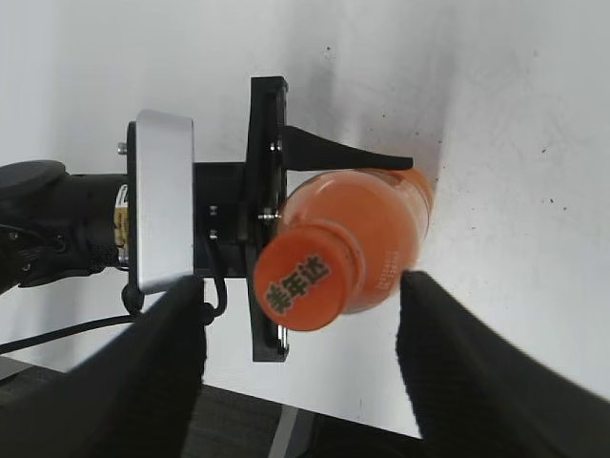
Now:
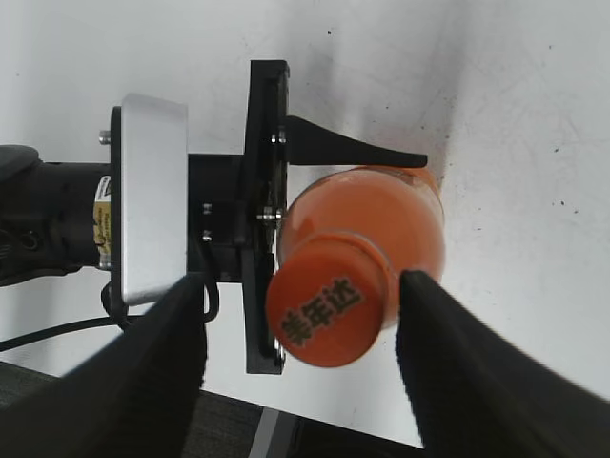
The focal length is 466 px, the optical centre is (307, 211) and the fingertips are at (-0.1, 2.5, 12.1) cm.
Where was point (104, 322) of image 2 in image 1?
[123, 319]
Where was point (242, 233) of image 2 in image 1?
[245, 231]
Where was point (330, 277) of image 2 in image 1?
[304, 255]
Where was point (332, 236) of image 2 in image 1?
[310, 224]
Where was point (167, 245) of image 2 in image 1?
[176, 240]
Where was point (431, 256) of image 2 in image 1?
[405, 244]
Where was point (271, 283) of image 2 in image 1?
[257, 264]
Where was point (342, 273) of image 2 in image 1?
[314, 251]
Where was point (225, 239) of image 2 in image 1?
[229, 237]
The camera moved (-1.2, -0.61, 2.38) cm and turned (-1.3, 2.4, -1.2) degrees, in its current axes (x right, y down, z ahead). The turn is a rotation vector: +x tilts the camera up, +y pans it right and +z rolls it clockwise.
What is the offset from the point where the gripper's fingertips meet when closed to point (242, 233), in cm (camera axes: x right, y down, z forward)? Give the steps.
Same point in image 1: (245, 231)
Lens distortion: small
Without the rotation = (245, 231) rotated by (1.3, -2.4, 1.2) degrees = (225, 219)
Shift in x = 225 − 242 = -17 px
Pixels from centre = 225 − 307 = -82 px
Depth = (focal length × move right − pixels from centre × move ahead) ÷ shift = (466 × (-1.2) − (-82) × 2.38) ÷ (-17) = (-559.2 − (-195.16)) ÷ (-17) = -364.04 ÷ (-17) = 21.4 cm
Right of the camera = (x − centre x) × depth ÷ focal length = (242 − 307) × 21.4 ÷ 466 = -3.0 cm
Down from the camera = (y − centre y) × depth ÷ focal length = (233 − 211) × 21.4 ÷ 466 = 1.0 cm
From the fingertips = (right, down, depth) − fingertips = (-3.0, 1.0, 21.4) − (-0.1, 2.5, 12.1) = (-2.9, -1.5, 9.3) cm
Between the fingers? no
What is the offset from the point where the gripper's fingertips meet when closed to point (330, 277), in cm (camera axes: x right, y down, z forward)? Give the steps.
Same point in image 1: (304, 255)
Lens distortion: small
Without the rotation = (304, 255) rotated by (1.3, -2.4, 1.2) degrees = (284, 244)
Shift in x = 284 − 330 = -46 px
Pixels from centre = 284 − 307 = -23 px
Depth = (focal length × move right − pixels from centre × move ahead) ÷ shift = (466 × (-1.2) − (-23) × 2.38) ÷ (-46) = (-559.2 − (-54.74)) ÷ (-46) = -504.46 ÷ (-46) = 11.0 cm
Right of the camera = (x − centre x) × depth ÷ focal length = (330 − 307) × 11.0 ÷ 466 = 0.5 cm
Down from the camera = (y − centre y) × depth ÷ focal length = (277 − 211) × 11.0 ÷ 466 = 1.6 cm
From the fingertips = (right, down, depth) − fingertips = (0.5, 1.6, 11.0) − (-0.1, 2.5, 12.1) = (0.6, -0.9, -1.1) cm
Between the fingers? maybe
